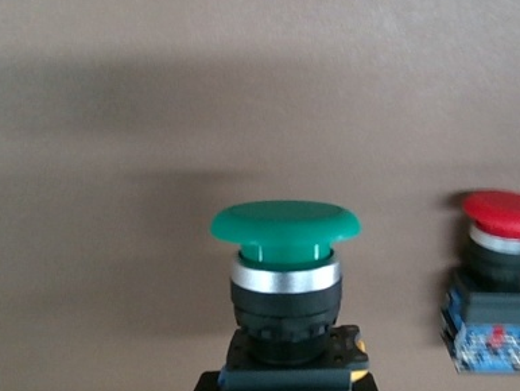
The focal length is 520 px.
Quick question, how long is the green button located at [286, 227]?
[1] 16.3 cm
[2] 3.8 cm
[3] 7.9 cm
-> [2] 3.8 cm
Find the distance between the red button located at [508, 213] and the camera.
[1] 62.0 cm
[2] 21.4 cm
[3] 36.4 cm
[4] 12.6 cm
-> [2] 21.4 cm
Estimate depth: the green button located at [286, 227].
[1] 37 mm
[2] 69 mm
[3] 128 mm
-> [3] 128 mm
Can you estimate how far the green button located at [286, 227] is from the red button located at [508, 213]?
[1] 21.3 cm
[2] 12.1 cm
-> [2] 12.1 cm
